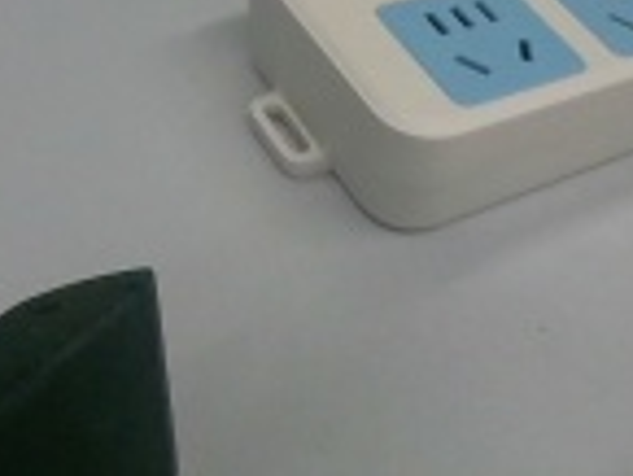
Please tell me the depth of the power strip at <574, 32> as seen from the camera. Report lengths in inches. Just the number. -> 8.1
camera to pixel <85, 320> distance pls
Report lengths in inches. Just the number. -> 3.3
What's the difference between how far pixel <312, 294> is and how far pixel <124, 290> is from the camera (inches)? Just the number. -> 4.0
Say the depth of pixel <412, 150>. Report lengths in inches. Just the number. -> 7.2
